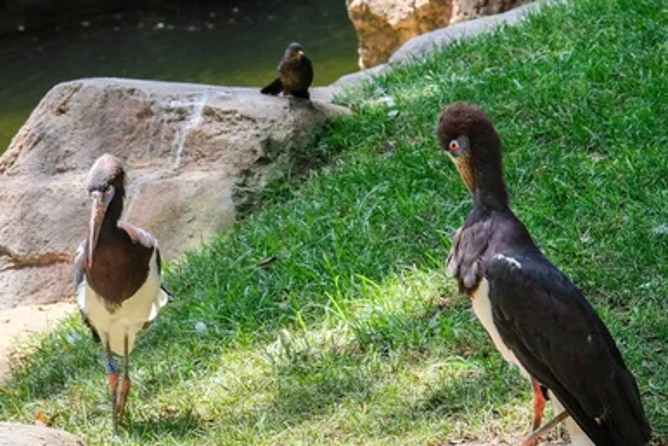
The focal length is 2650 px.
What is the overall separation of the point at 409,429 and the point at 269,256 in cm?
349

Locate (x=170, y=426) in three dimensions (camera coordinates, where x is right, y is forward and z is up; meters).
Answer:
(-0.66, 10.67, -0.82)

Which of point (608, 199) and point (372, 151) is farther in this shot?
point (372, 151)

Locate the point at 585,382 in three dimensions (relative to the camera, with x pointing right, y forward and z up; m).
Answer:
(0.69, 7.31, -0.44)

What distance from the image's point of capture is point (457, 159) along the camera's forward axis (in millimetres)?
8074

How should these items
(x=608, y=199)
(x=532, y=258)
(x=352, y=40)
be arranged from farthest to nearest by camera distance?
(x=352, y=40), (x=608, y=199), (x=532, y=258)

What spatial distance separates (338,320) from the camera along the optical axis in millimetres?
11483

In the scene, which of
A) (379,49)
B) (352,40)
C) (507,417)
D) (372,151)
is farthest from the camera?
(352,40)

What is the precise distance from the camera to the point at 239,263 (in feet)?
43.5

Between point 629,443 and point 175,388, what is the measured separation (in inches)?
170

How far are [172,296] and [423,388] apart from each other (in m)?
2.66

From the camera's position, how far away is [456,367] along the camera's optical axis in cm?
1034

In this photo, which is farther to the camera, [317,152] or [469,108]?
[317,152]

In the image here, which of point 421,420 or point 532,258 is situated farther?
point 421,420

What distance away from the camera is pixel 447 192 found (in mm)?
13272

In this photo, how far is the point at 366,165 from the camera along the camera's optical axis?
47.4 feet

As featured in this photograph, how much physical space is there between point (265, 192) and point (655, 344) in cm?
559

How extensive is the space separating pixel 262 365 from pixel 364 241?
172cm

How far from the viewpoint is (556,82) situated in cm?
1461

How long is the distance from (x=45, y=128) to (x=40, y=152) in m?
0.19

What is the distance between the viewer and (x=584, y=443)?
7615 mm

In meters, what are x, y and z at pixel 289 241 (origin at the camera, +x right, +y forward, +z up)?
(-0.22, 13.24, -0.09)

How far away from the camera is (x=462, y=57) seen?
663 inches
